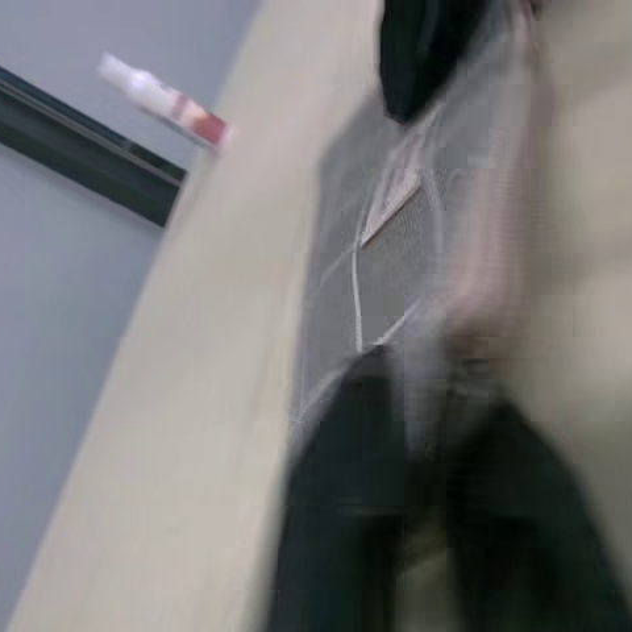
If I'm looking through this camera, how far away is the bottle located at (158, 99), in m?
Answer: 0.549 metres or so.
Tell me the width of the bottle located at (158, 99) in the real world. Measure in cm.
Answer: I'd say 3.6 centimetres.
